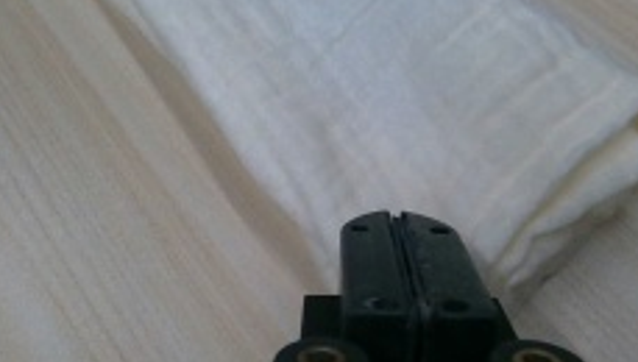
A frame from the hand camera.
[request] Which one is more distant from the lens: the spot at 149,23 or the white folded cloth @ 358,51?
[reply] The spot at 149,23 is further.
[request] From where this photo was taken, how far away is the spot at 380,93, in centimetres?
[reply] Looks like 11.9 centimetres.
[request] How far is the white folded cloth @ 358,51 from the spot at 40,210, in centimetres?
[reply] Estimated: 8.0 centimetres.
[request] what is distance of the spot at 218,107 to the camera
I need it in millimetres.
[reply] It's roughly 130 millimetres from the lens.
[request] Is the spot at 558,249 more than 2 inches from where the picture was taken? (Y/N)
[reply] Y.
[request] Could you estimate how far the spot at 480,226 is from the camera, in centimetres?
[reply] Depth: 9.7 centimetres.
